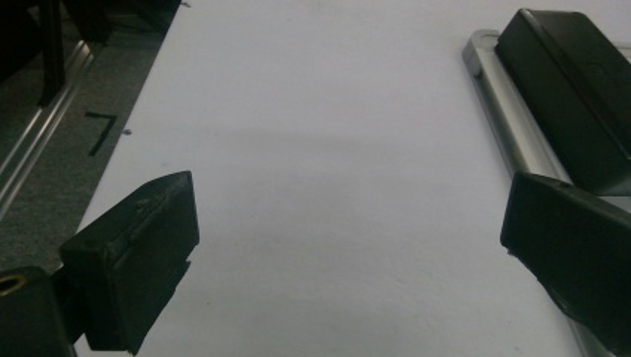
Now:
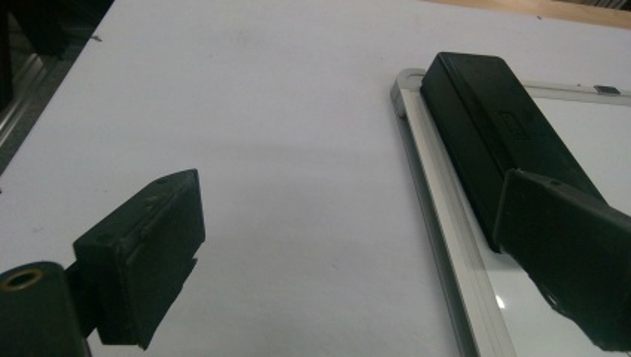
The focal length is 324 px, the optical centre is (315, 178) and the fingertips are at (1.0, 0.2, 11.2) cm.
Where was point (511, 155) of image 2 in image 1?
[604, 102]
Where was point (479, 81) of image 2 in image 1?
[564, 35]
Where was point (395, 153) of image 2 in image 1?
[472, 111]
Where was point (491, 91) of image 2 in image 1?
[577, 44]
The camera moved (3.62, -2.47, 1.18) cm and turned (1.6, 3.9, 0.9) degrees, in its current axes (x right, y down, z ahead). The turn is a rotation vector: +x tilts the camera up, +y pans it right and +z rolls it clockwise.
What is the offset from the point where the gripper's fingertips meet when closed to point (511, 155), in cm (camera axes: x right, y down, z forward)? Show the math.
Match in image 1: (604, 102)
Lens distortion: small
Corrected for the turn = (604, 102) rotated by (-1.6, -3.9, -0.9) degrees = (564, 111)
Parallax in x = 564 - 511 = 53 px
Pixels from centre = 564 - 315 = 249 px
Depth = (focal length * move right - pixels from centre * move ahead) / parallax = (324 * 3.62 - 249 * 1.18) / 53 = (1172.88 - 293.82) / 53 = 879.06 / 53 = 16.6 cm
Right of the camera = (x - centre x) * depth / focal length = (511 - 315) * 16.6 / 324 = 10.0 cm
Down from the camera = (y - centre y) * depth / focal length = (155 - 178) * 16.6 / 324 = -1.2 cm
From the fingertips = (right, down, depth) - fingertips = (10.0, -1.2, 16.6) - (1.0, 0.2, 11.2) = (9.0, -1.4, 5.4) cm
Between the fingers? no
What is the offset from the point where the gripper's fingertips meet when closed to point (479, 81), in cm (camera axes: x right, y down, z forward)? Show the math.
Match in image 1: (564, 35)
Lens distortion: small
Corrected for the turn = (564, 35) rotated by (-1.6, -3.9, -0.9) degrees = (526, 49)
Parallax in x = 526 - 479 = 47 px
Pixels from centre = 526 - 315 = 211 px
Depth = (focal length * move right - pixels from centre * move ahead) / parallax = (324 * 3.62 - 211 * 1.18) / 47 = (1172.88 - 248.98) / 47 = 923.9 / 47 = 19.7 cm
Right of the camera = (x - centre x) * depth / focal length = (479 - 315) * 19.7 / 324 = 10.0 cm
Down from the camera = (y - centre y) * depth / focal length = (81 - 178) * 19.7 / 324 = -5.9 cm
From the fingertips = (right, down, depth) - fingertips = (10.0, -5.9, 19.7) - (1.0, 0.2, 11.2) = (9.0, -6.1, 8.5) cm
Between the fingers? no
